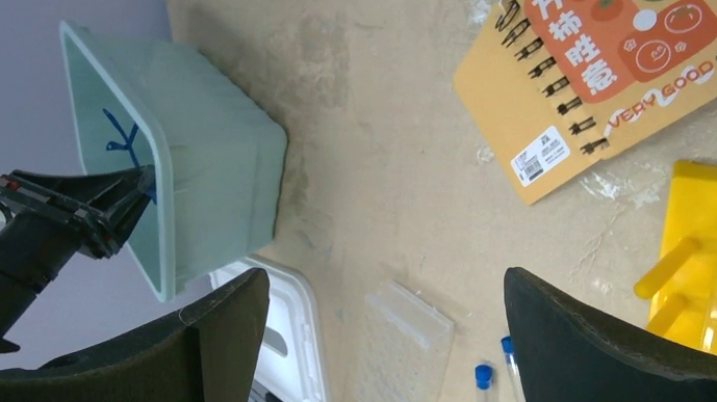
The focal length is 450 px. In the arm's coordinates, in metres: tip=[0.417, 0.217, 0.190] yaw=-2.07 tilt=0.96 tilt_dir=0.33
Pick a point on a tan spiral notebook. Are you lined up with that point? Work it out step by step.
Tan spiral notebook: pixel (607, 50)
Going straight down, the gripper lands at: (602, 192)
Gap right in the picture ≈ 0.004 m
Gap up in the picture ≈ 0.077 m
Picture right, in the arm's axes = (cos(yaw), sin(yaw)) = (cos(-2.07), sin(-2.07)) = (-0.479, -0.878)
Picture up, in the arm's axes = (-sin(yaw), cos(yaw)) = (0.878, -0.479)
Move = gap right × picture right + gap up × picture up = 0.004 × (-0.479, -0.878) + 0.077 × (0.878, -0.479) = (0.066, -0.040) m
Goal = tip + move = (0.417, 0.217) + (0.066, -0.040) = (0.483, 0.177) m
Length of the move = √(0.066² + (-0.040)²) = 0.077 m
Lined up (within 0.02 m)? 0.077 ≥ 0.02, so no
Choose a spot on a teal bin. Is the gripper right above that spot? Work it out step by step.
Teal bin: pixel (165, 115)
Going straight down, the gripper lands at: (602, 192)
Gap right in the picture ≈ -0.341 m
Gap up in the picture ≈ 0.034 m
Picture right, in the arm's axes = (cos(yaw), sin(yaw)) = (cos(-2.07), sin(-2.07)) = (-0.479, -0.878)
Picture up, in the arm's axes = (-sin(yaw), cos(yaw)) = (0.878, -0.479)
Move = gap right × picture right + gap up × picture up = -0.341 × (-0.479, -0.878) + 0.034 × (0.878, -0.479) = (0.193, 0.283) m
Goal = tip + move = (0.417, 0.217) + (0.193, 0.283) = (0.610, 0.500) m
Length of the move = √(0.193² + 0.283²) = 0.343 m
Lined up (within 0.02 m)? 0.343 ≥ 0.02, so no
